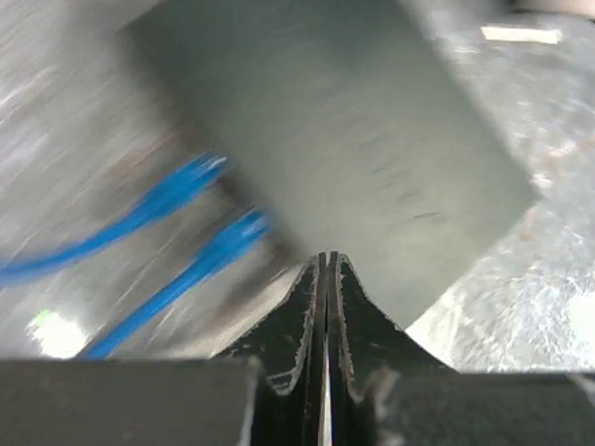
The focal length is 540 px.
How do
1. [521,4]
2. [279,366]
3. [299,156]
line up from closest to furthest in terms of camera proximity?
[279,366], [299,156], [521,4]

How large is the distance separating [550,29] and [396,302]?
0.174m

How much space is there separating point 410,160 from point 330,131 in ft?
0.116

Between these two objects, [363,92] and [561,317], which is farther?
[561,317]

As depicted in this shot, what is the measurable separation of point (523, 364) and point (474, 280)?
0.053 meters

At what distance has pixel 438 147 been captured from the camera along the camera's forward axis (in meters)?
0.218

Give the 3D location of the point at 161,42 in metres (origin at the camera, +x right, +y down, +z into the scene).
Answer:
(-0.048, -0.064, 0.190)

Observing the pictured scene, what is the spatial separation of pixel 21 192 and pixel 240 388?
0.649 feet

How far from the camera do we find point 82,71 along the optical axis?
210mm

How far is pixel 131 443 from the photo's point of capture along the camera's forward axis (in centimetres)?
3.2

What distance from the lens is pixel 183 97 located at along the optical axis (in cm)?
19.1

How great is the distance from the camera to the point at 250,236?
0.210m

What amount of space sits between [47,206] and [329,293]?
137 millimetres

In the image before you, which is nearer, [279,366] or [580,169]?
[279,366]

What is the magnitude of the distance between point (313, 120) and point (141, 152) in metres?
0.070

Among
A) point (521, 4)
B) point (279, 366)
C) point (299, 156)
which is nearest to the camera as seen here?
point (279, 366)

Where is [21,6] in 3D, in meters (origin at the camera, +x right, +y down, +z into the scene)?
(-0.104, -0.082, 0.204)

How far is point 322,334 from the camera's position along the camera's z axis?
0.096 m

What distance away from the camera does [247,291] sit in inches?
8.98

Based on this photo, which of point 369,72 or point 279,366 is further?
point 369,72

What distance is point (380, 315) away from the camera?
102 millimetres

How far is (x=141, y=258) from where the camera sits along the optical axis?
21.7 centimetres

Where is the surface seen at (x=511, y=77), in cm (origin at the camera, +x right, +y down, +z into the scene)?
(11.0, -7.5, 26.5)
